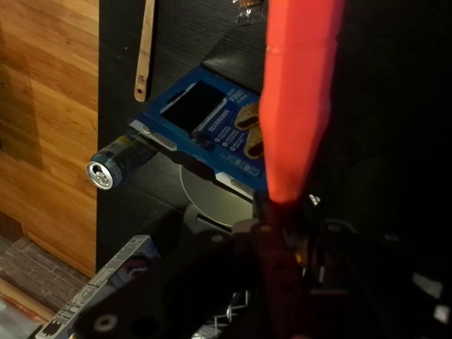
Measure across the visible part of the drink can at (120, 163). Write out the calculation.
True size ~ 6.4 cm
Edges: (106, 146), (130, 174)
Size in the image = sqrt((130 - 106)**2 + (174 - 146)**2) = 37 px
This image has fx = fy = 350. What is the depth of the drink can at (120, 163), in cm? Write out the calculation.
Depth = focal length * true size / size in the image = 350 * 6.4 / 37 = 60.5 cm
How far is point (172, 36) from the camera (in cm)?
52.9
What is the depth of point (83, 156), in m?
2.20
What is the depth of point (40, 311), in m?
3.04
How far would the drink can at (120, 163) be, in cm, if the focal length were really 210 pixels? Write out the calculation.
Depth = focal length * true size / size in the image = 210 * 6.4 / 37 = 36.3 cm
